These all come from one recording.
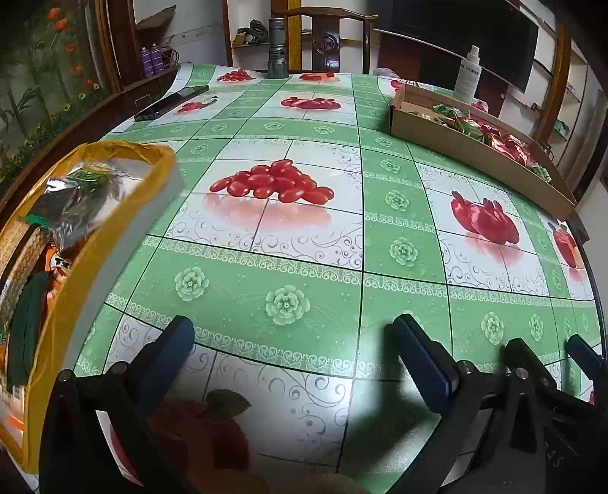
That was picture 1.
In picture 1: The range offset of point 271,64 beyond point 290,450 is 320 millimeters.
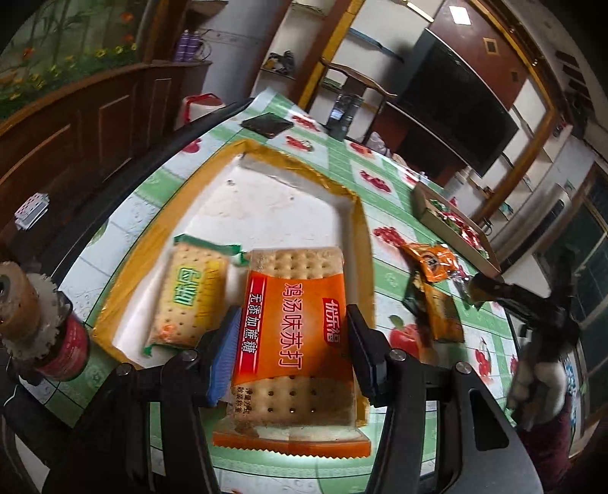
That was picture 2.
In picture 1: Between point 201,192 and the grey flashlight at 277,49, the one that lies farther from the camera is the grey flashlight at 277,49.
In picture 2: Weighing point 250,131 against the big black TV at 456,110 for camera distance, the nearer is point 250,131.
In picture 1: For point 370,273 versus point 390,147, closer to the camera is point 370,273.
